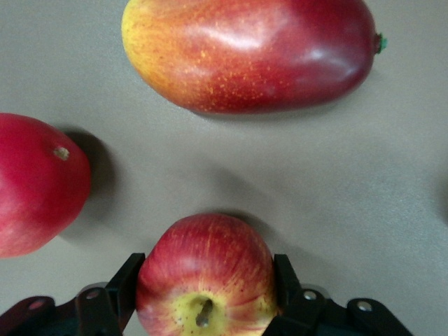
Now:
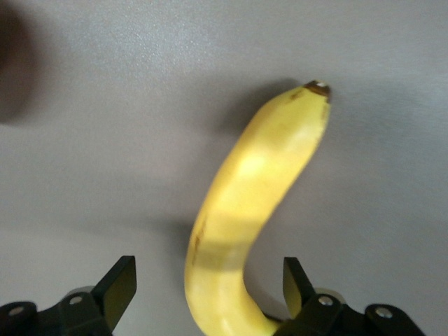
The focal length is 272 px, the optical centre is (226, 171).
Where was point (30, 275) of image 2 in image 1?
out of view
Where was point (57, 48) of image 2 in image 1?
[133, 207]
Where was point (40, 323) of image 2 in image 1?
on the gripper
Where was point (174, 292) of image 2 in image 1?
out of view
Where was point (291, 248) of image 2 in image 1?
out of view
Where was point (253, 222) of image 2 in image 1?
out of view
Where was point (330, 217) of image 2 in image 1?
out of view
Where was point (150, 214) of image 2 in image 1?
out of view
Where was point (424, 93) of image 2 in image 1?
out of view
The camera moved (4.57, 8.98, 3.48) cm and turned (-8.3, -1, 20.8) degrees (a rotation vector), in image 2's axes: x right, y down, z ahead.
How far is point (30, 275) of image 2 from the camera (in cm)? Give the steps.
In image 1: out of view, so can't triangulate
Depth by eye ≈ 21.1 cm
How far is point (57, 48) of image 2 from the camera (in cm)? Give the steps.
In image 1: (133, 207)
Lens distortion: small
With the camera's turn undone = (133, 207) rotated by (8.3, 1, -20.8) degrees = (151, 197)
Parallax in y = 197 - 48 = 149 px
Pixels from centre = 197 - 171 = 26 px
Depth = (focal length × move down - pixels from centre × move ahead) / parallax = (272 × 8.98 - 26 × 3.48) / 149 = (2442.56 - 90.48) / 149 = 2352.08 / 149 = 15.8 cm
